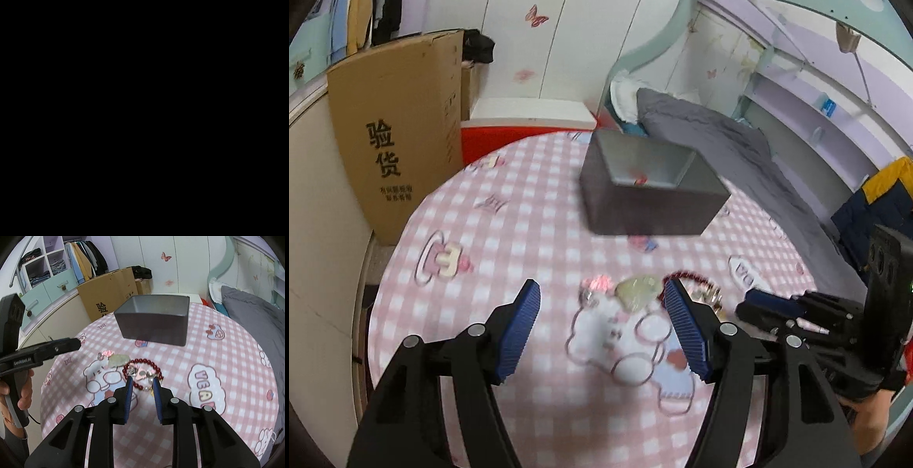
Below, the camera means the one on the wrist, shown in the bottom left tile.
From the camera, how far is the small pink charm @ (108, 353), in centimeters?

Roughly 22.3 centimeters from the viewpoint.

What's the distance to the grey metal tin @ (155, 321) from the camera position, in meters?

Looks like 0.181 meters.

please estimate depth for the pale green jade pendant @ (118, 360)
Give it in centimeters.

Close to 20.6 centimeters.

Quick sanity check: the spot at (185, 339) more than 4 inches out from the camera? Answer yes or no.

Yes.

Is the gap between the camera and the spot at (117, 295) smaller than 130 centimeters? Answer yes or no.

Yes.

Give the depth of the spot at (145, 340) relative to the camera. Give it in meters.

Maybe 0.227 meters.

